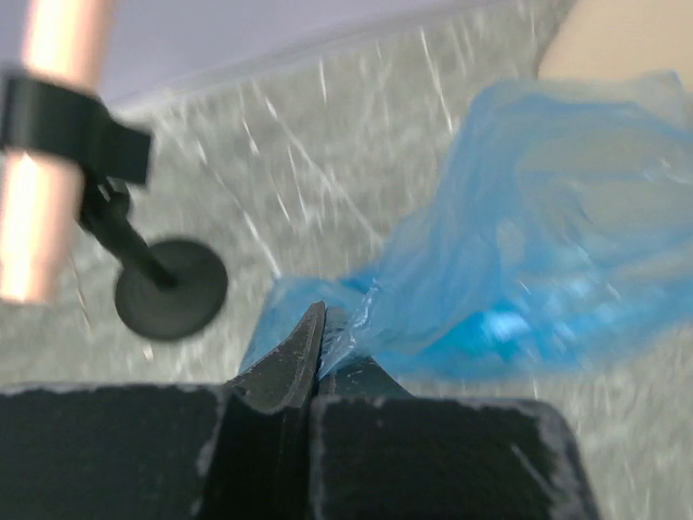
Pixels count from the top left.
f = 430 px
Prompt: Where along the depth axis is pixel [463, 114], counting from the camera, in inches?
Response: Pixel [463, 114] sits about 21.0 in away.

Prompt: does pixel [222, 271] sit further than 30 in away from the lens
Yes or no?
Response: no

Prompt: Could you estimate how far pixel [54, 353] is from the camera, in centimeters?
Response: 40.2 cm or so.

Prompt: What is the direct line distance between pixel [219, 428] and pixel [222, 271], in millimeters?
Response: I'd say 418 mm.

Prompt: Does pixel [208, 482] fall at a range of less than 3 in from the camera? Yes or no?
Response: yes

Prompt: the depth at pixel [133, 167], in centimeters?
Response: Close to 27.4 cm.

